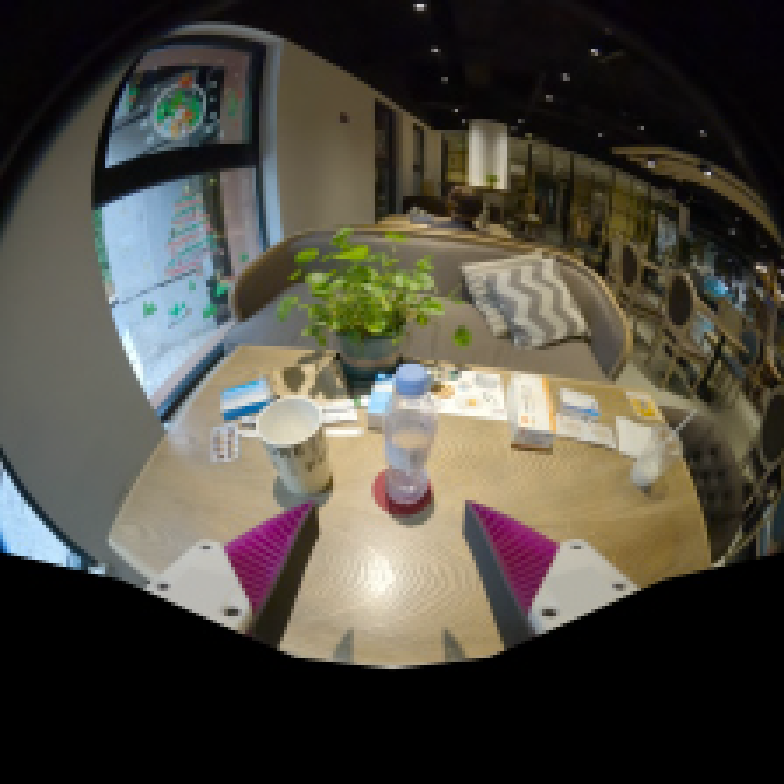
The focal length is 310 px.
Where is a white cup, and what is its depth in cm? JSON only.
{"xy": [288, 428], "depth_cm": 42.7}
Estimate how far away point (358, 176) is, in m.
2.51
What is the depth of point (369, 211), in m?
3.04
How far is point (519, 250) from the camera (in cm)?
132.9
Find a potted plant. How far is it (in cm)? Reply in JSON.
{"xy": [369, 302], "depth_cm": 52.5}
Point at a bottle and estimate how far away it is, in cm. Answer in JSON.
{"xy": [411, 421], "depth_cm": 31.8}
